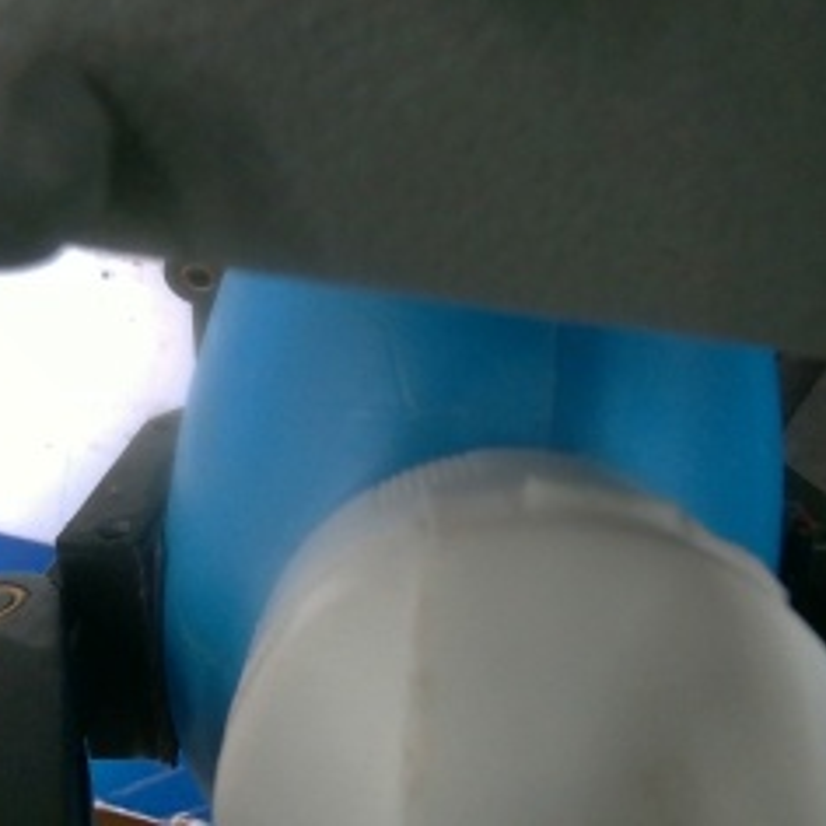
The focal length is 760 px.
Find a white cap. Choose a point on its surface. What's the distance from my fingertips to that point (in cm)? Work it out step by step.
Where the fingertips would meet: pixel (418, 457), depth ≈ 11.4 cm
White cap: pixel (537, 659), depth ≈ 5.6 cm
Forward = object depth − fingertip depth = 5.6 − 11.4 = -5.8 cm
Right of the fingertips ≈ 0.4 cm
Down from the fingertips ≈ 1.1 cm
Total distance = √(forward² + right² + down²) = √((-5.8)² + 0.4² + 1.1²) = 5.9 cm
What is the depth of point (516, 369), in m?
0.08
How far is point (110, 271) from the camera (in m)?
0.37
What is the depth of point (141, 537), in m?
0.09
